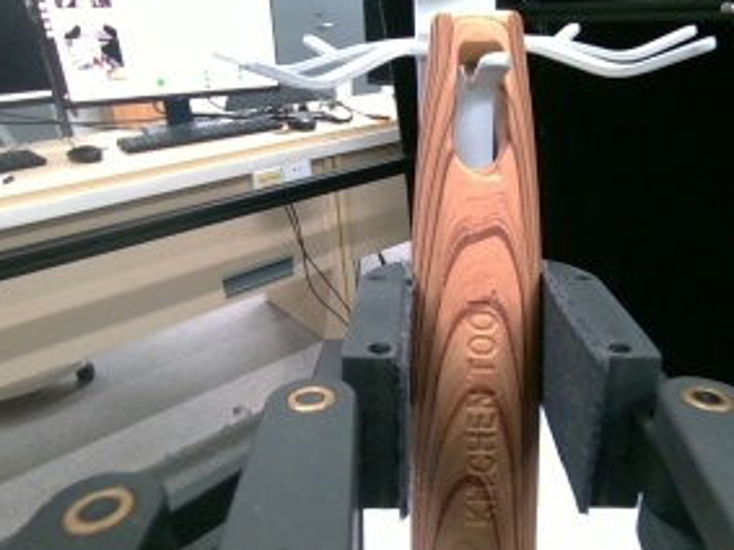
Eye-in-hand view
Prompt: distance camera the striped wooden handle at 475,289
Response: About 10.0 cm.

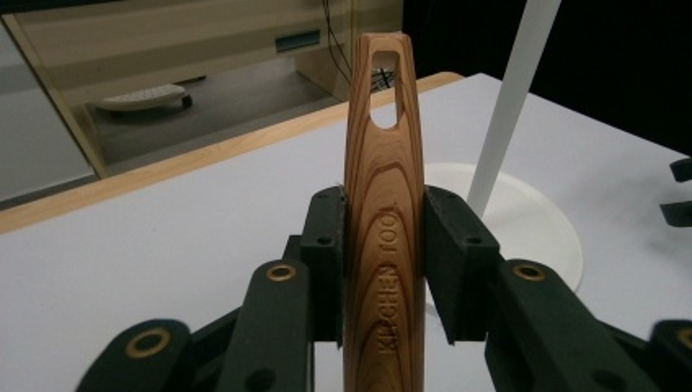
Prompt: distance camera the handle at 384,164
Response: About 9.6 cm.

